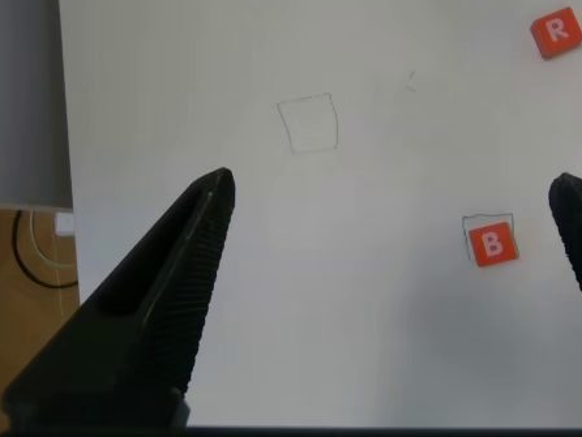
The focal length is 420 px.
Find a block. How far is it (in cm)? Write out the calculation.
Position in the image: (556, 30)
Endpoints: (537, 41), (577, 24)
Size in pixels = sqrt((577 - 537)^2 + (41 - 24)^2) = 43 px
True size ≈ 3.2 cm
Depth = focal length * true size / size in pixels = 420 * 3.2 / 43 = 31.3 cm
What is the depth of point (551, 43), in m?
0.33
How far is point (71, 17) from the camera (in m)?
0.42
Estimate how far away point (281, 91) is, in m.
0.38
